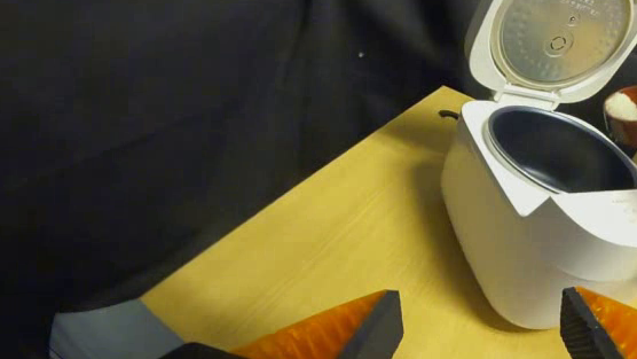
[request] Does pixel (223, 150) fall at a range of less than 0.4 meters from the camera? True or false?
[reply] False
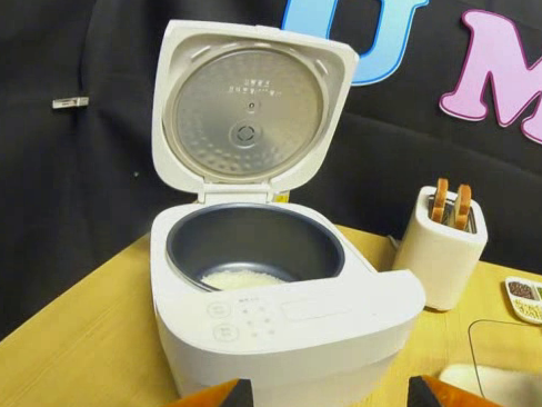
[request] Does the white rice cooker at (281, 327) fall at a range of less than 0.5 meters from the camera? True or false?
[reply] True
